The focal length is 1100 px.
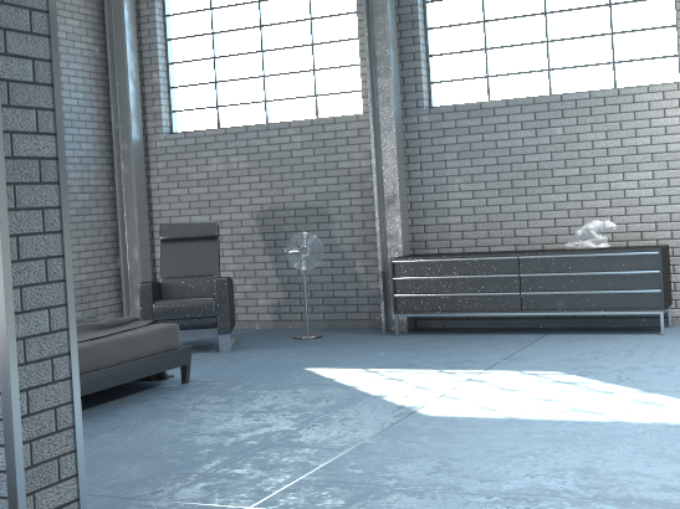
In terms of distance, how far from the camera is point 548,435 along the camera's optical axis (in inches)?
216

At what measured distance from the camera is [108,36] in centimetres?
1100

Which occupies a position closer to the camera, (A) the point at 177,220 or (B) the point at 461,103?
(B) the point at 461,103

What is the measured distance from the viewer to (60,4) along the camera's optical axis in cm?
1045

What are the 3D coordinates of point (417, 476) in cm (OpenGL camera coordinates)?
(33, -95, -481)

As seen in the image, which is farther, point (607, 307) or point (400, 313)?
point (400, 313)

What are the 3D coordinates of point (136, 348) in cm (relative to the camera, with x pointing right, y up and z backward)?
(-133, -61, -712)

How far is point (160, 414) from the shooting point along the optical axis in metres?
6.55

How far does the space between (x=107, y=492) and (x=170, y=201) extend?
666 centimetres

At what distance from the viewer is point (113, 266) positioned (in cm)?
1115

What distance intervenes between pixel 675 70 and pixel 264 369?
432cm

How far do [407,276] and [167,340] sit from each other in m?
2.87

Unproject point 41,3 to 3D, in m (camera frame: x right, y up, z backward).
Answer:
(-0.87, 0.73, -3.13)

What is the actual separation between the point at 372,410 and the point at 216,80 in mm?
5643

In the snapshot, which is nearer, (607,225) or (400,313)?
(607,225)

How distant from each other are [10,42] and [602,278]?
681 cm

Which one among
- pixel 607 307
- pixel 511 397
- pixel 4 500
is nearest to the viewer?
pixel 4 500

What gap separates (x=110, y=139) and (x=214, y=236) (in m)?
2.05

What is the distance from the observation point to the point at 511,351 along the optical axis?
840 cm

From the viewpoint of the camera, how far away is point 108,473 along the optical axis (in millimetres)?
5098

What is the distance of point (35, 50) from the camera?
10.2 ft

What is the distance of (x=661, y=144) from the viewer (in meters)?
9.31

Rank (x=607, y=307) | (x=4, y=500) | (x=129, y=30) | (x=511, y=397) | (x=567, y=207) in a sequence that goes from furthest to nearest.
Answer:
(x=129, y=30)
(x=567, y=207)
(x=607, y=307)
(x=511, y=397)
(x=4, y=500)
